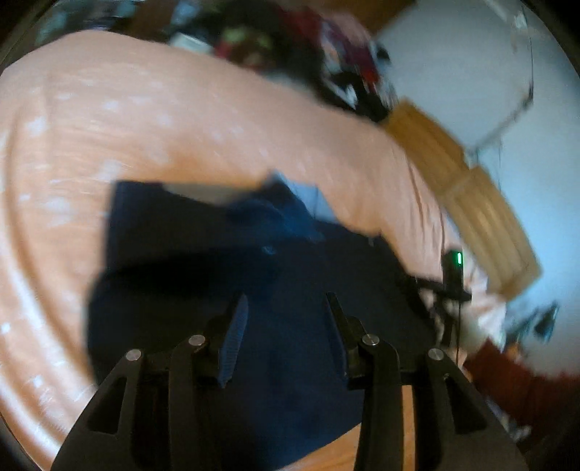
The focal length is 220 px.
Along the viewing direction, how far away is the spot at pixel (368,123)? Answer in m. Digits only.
1.147
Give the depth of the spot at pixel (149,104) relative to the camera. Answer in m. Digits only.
0.235
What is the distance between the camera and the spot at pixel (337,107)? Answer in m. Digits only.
1.144
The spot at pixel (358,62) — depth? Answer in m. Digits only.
1.204
